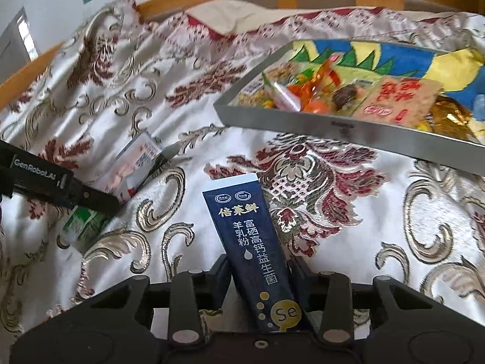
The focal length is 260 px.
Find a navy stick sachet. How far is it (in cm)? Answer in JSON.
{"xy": [250, 245], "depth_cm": 12.8}
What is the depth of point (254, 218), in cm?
12.9
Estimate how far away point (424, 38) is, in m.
0.35
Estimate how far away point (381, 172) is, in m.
0.22
